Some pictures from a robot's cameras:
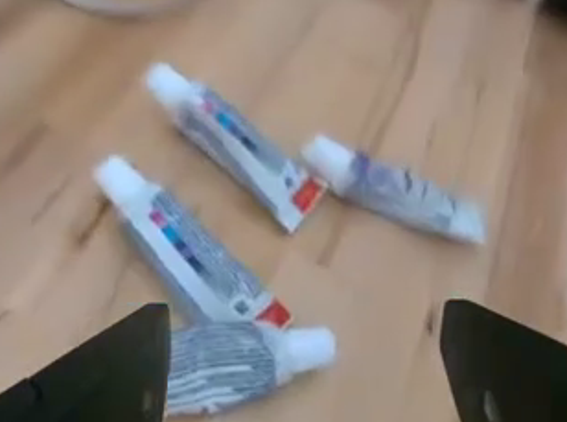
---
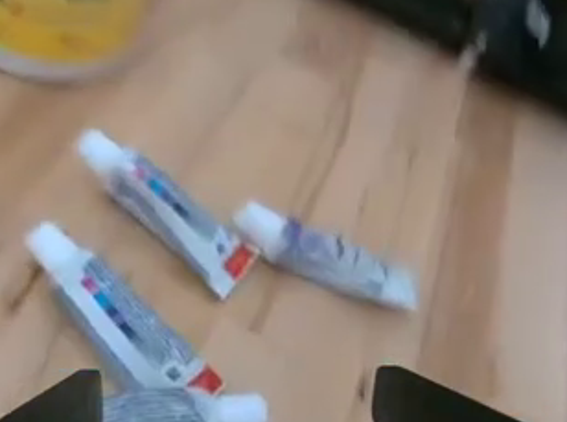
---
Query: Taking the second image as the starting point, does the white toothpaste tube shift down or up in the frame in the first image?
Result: up
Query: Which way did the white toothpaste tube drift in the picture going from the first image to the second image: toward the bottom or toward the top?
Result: toward the bottom
